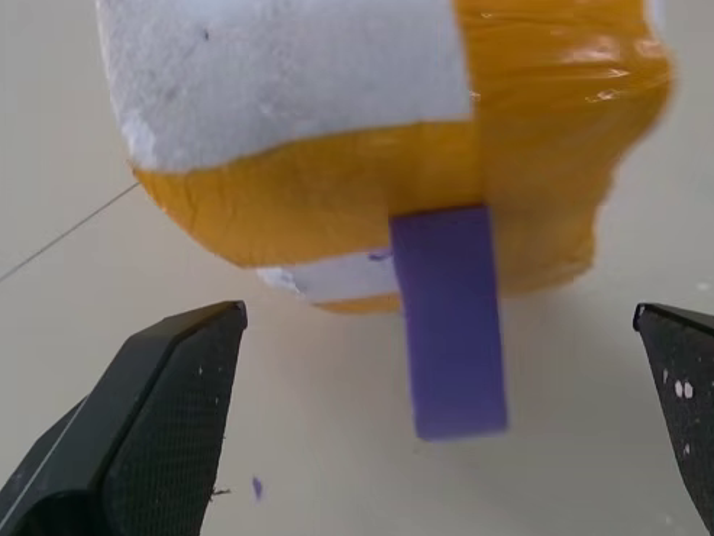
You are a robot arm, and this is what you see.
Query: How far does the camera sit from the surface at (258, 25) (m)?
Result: 0.09
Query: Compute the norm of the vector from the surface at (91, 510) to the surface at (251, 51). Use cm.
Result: 6
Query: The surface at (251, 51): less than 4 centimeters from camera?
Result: no
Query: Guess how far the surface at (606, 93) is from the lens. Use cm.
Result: 8
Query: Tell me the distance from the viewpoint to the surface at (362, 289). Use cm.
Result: 14
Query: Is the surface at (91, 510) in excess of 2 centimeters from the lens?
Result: yes
